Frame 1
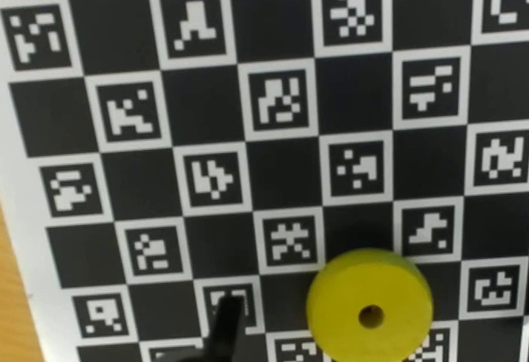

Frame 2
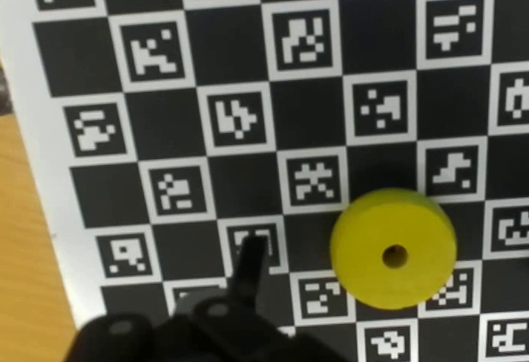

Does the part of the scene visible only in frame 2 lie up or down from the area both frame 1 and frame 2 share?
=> down
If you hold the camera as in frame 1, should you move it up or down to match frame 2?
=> down
